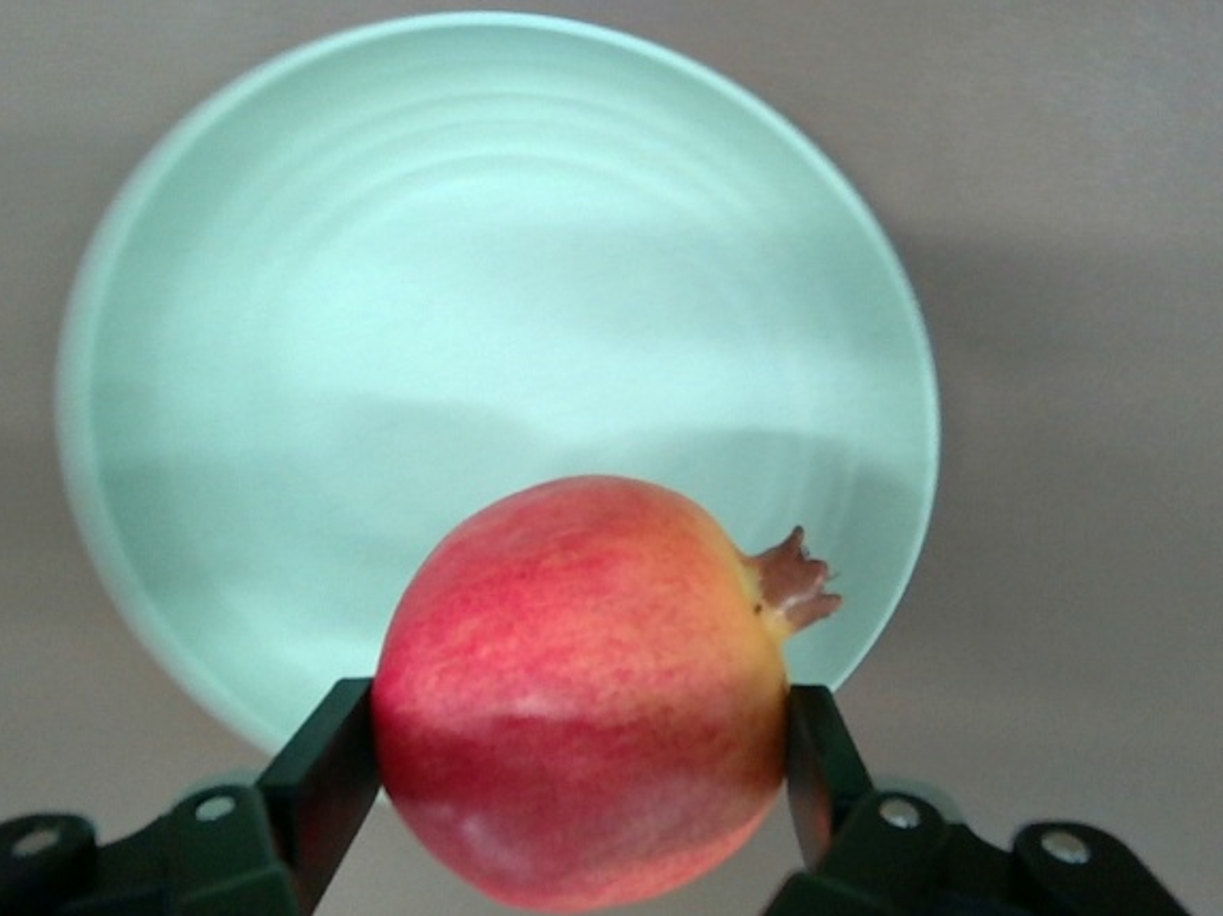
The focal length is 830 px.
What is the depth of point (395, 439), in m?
0.24
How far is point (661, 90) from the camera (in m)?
0.20
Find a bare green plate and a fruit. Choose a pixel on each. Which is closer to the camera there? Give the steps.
Bare green plate: pixel (493, 280), depth ~ 22.4 cm
Fruit: pixel (586, 687), depth ~ 12.6 cm
Comparison: 12.6 < 22.4
Closer to the camera: fruit
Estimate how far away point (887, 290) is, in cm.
20.9
